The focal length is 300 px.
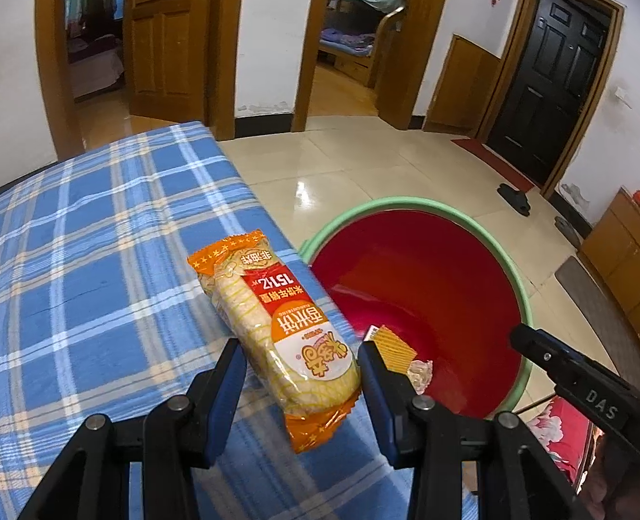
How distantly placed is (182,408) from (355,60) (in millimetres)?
3815

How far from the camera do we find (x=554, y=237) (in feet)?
4.873

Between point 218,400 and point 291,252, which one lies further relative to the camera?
point 291,252

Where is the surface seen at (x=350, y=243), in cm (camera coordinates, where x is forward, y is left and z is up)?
(31.2, -3.3, 1.8)

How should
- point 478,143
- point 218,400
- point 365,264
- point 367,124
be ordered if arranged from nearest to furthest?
point 218,400 < point 365,264 < point 367,124 < point 478,143

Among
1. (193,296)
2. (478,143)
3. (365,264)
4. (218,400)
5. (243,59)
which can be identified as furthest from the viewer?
(478,143)

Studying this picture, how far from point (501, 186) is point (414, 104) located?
2.860 ft

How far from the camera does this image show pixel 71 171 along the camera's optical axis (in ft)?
0.807

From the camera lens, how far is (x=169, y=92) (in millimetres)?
1455

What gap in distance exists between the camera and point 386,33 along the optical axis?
2433mm

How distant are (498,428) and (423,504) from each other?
0.114 ft

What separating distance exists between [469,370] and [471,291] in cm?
10.2

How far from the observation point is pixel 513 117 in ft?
6.876

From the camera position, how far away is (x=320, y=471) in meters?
0.120

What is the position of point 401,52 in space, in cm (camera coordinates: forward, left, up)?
(171.2, -61.8, 152.1)

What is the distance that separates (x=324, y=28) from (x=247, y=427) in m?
5.063

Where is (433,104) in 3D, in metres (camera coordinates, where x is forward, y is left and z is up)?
(1.973, -0.910, 1.229)

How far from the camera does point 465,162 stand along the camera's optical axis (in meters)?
1.899

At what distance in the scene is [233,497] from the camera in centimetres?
10.3

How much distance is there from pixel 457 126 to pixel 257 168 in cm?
197.9

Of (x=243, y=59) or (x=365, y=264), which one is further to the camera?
(x=243, y=59)

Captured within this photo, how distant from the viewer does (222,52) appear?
1.083m
